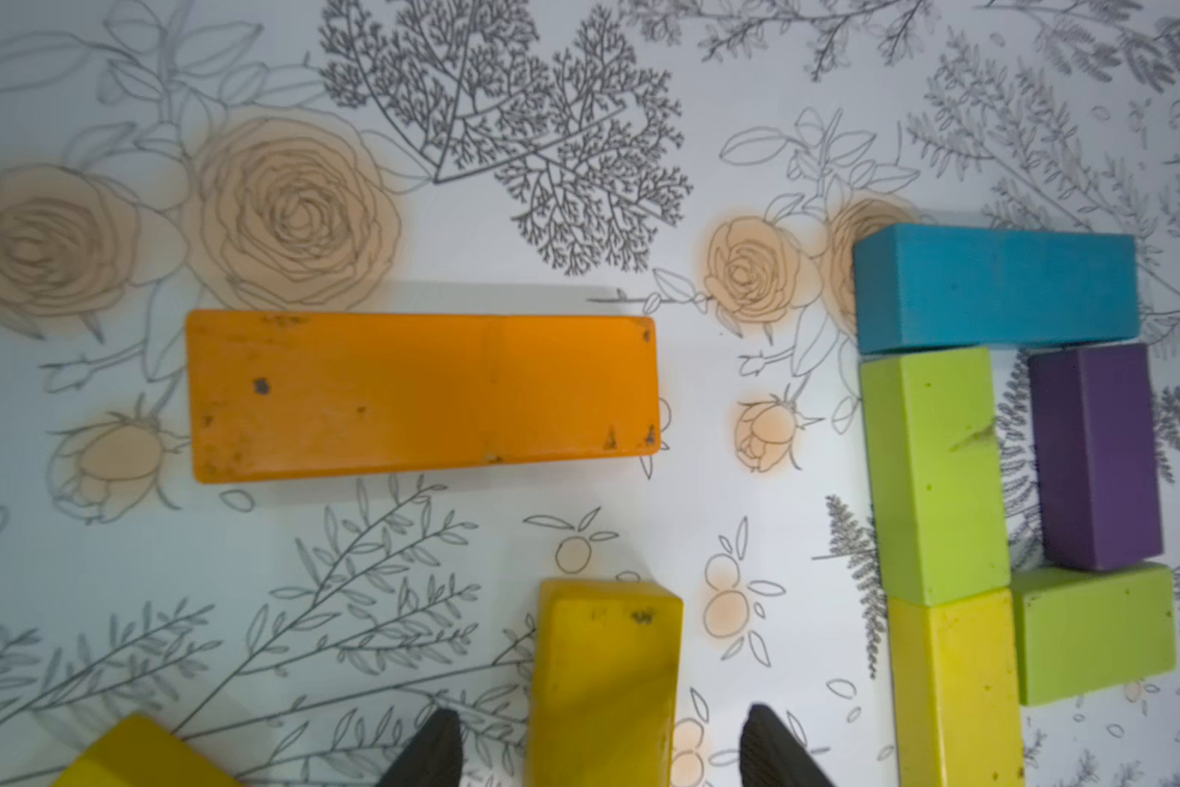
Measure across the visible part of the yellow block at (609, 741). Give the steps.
Real span ≈ 3.2 cm
Edge pixels: (527, 735), (672, 746)
Apparent span = √((672 - 527)² + (746 - 735)²) = 145 px
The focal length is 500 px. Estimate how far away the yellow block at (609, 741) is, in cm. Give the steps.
Distance from the camera = focal length × real span / apparent span = 500 × 3.2 / 145 = 11.0 cm
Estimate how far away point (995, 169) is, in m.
0.154
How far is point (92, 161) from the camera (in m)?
0.094
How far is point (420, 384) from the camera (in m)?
0.097
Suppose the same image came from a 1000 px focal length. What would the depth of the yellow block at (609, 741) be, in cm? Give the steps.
Distance from the camera = focal length × real span / apparent span = 1000 × 3.2 / 145 = 22.1 cm
